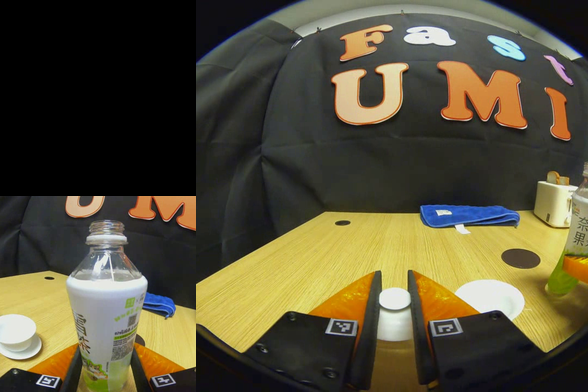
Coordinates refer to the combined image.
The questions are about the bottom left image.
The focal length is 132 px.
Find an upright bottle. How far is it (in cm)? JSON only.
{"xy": [106, 308], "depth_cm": 7.9}
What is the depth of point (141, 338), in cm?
31.7
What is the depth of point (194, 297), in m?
0.506
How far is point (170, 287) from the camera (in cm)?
54.4
